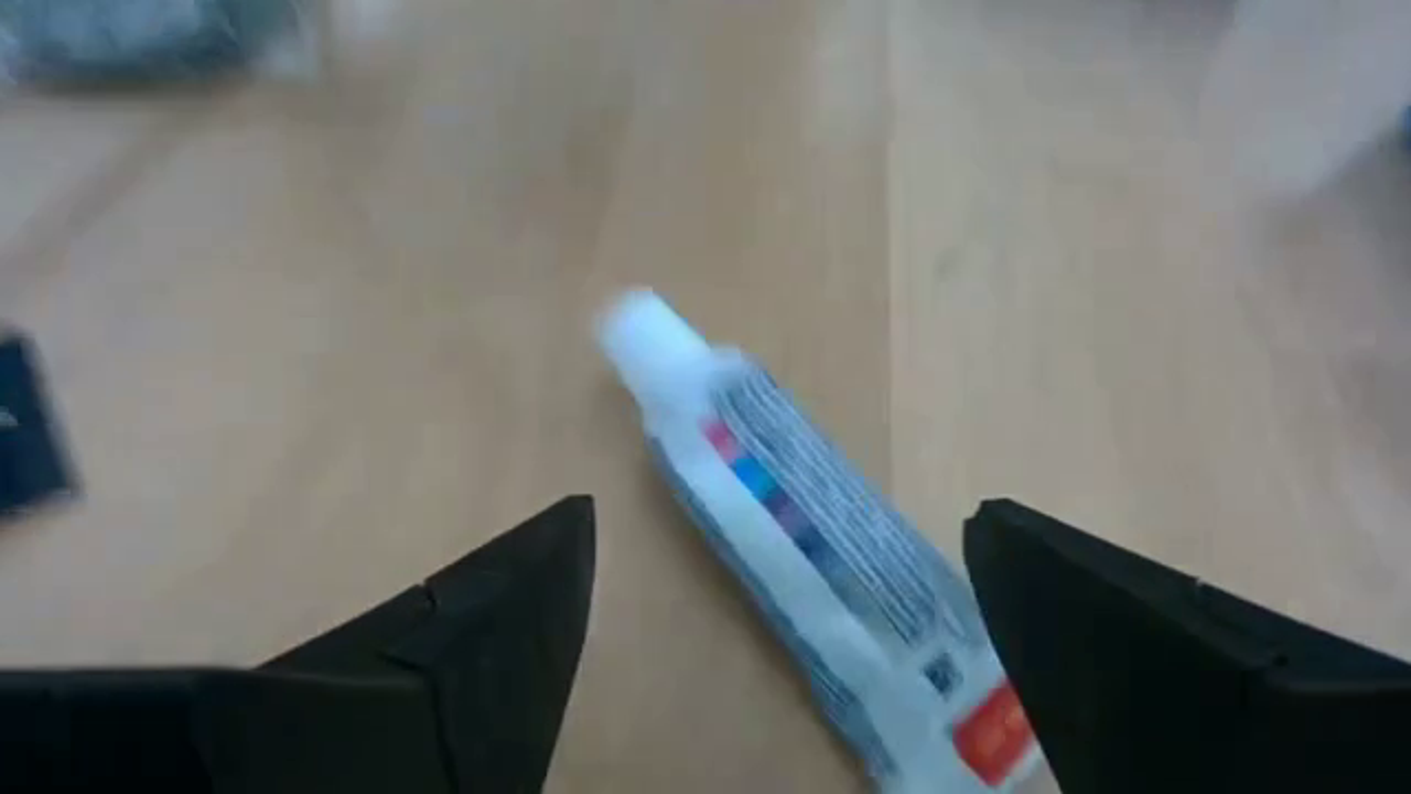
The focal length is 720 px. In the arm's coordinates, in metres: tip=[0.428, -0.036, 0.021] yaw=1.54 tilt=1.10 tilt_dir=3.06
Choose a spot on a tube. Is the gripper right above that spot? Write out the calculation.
Tube: pixel (805, 532)
Where the gripper would land: (772, 541)
Gap right in the picture ≈ 0.006 m
Gap up in the picture ≈ 0.002 m
Picture right, in the arm's axes = (cos(yaw), sin(yaw)) = (cos(1.54), sin(1.54)) = (0.031, 1.000)
Picture up, in the arm's axes = (-sin(yaw), cos(yaw)) = (-1.000, 0.031)
Move = gap right * picture right + gap up * picture up = 0.006 * (0.031, 1.000) + 0.002 * (-1.000, 0.031) = (-0.002, 0.006) m
New position = tip + move = (0.428, -0.036) + (-0.002, 0.006) = (0.426, -0.030) m
Length of the move = sqrt((-0.002)^2 + 0.006^2) = 0.006 m
Lined up (within 0.02 m)? 0.006 < 0.02, so yes
